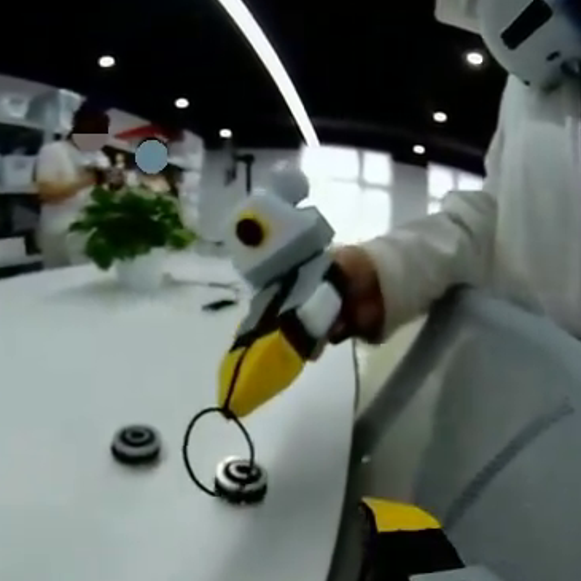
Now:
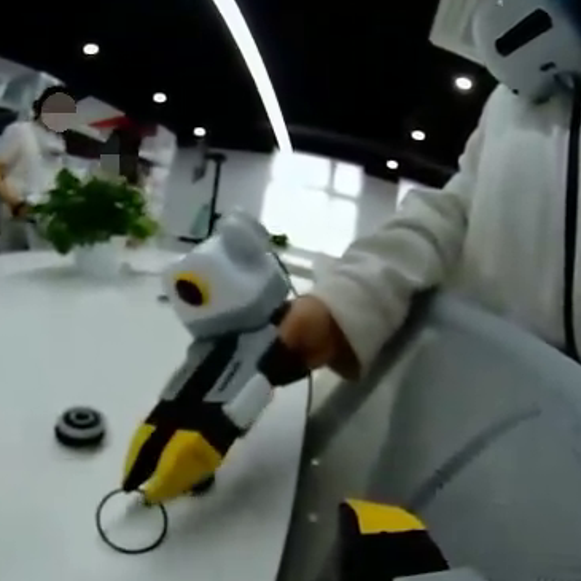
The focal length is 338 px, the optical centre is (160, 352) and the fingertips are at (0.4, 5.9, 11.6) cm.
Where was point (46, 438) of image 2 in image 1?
[102, 457]
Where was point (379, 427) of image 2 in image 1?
[423, 430]
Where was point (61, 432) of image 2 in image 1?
[117, 450]
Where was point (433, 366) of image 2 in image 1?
[471, 367]
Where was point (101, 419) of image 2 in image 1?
[155, 436]
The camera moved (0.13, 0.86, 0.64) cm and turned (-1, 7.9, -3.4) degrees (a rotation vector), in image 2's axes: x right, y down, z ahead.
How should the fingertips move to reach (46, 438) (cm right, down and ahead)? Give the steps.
In image 1: (102, 457)
Lens distortion: too large to triangulate
Estimated depth ≈ 27.0 cm
Right of the camera ≈ -9.7 cm
Down from the camera ≈ 7.4 cm
Offset = (right, down, depth) − fingertips = (-9.7, 7.4, 27.0) − (0.4, 5.9, 11.6) = (-10.1, 1.5, 15.4) cm
If I closed now, would that point be between the fingertips? no
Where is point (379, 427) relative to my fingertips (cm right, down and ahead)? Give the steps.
In image 1: (423, 430)
Lens distortion: too large to triangulate
Estimated depth ≈ 25.9 cm
Right of the camera ≈ 20.2 cm
Down from the camera ≈ 7.0 cm
Offset = (right, down, depth) − fingertips = (20.2, 7.0, 25.9) − (0.4, 5.9, 11.6) = (19.8, 1.1, 14.3) cm
If I closed now, would that point be between the fingertips? no
